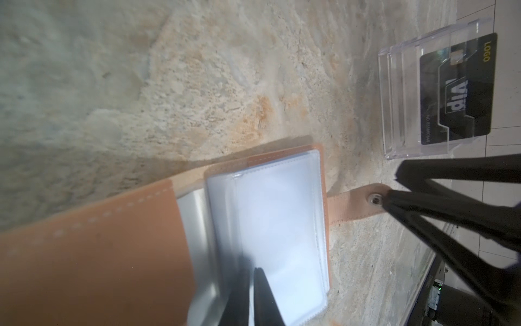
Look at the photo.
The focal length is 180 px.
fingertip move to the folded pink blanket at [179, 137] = Not in this picture
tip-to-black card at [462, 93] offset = 202 millimetres to the right / 73 millimetres up / 122 millimetres forward
